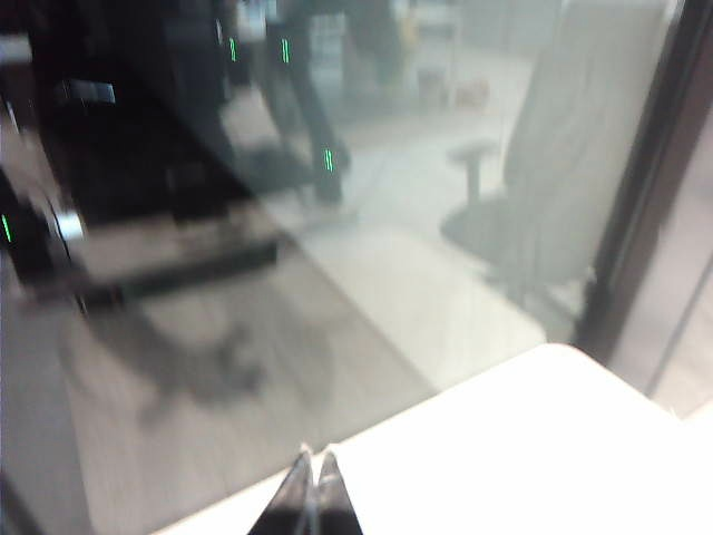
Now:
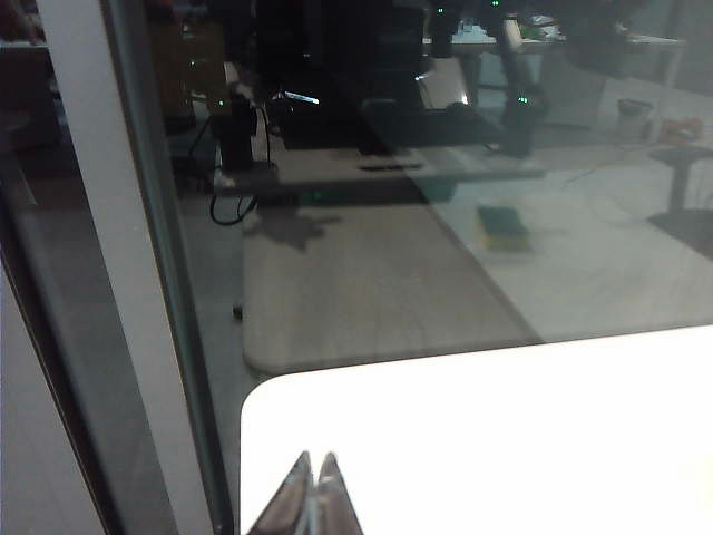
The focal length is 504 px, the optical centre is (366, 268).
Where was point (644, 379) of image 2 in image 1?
[455, 452]
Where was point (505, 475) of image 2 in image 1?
out of view
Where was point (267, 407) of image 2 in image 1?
out of view
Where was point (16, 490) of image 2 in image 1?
out of view
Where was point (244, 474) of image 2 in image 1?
out of view
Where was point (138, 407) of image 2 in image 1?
out of view
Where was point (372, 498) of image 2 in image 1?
out of view
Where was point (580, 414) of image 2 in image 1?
[411, 508]
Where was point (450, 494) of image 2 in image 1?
out of view
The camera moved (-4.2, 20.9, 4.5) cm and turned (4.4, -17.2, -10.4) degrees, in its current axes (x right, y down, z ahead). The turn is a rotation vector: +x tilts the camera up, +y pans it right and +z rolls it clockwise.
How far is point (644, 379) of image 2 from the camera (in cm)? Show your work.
In image 1: (455, 452)
Lens distortion: small
Corrected for the turn = (455, 452) rotated by (-4.4, 17.2, 10.4) degrees = (585, 548)
Parallax in y = 548 - 379 = 169 px
Pixels from centre = 548 - 268 = 280 px
Depth = (focal length × move down - pixels from centre × move ahead) / parallax = (504 × 20.9 - 280 × 4.5) / 169 = (10533.6 - 1260) / 169 = 9273.6 / 169 = 54.9 cm
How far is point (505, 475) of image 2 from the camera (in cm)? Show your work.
In image 1: out of view, so can't triangulate
Estimated depth ≈ 44.0 cm
